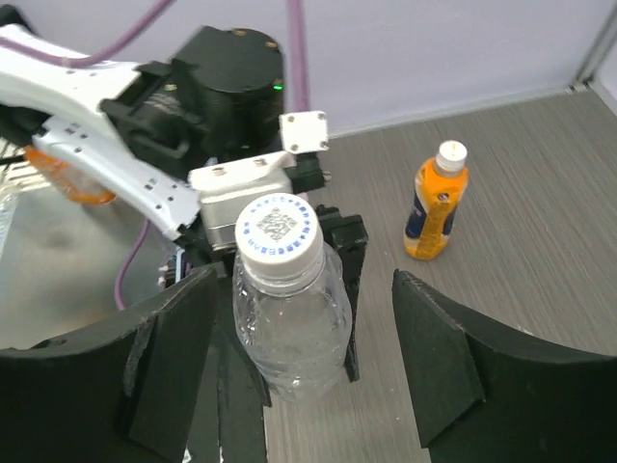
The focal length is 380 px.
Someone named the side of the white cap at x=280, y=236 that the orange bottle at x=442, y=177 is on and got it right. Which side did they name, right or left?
right
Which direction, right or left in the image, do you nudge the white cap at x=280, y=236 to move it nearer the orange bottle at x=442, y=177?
right
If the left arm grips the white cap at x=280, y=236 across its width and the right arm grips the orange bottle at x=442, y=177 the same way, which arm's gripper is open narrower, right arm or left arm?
left arm
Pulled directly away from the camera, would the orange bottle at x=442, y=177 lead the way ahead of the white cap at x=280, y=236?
yes
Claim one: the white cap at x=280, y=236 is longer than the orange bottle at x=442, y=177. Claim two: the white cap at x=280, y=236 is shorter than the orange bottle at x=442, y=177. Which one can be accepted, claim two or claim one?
claim two
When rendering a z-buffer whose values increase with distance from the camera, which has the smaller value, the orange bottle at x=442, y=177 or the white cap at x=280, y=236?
the white cap
